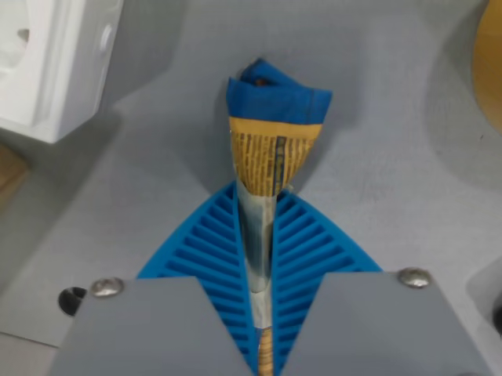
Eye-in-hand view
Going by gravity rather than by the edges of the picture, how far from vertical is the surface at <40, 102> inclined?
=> 64 deg
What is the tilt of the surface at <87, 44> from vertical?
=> 3 deg
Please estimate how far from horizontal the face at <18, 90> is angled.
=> 4 deg
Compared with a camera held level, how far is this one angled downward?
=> 66 deg
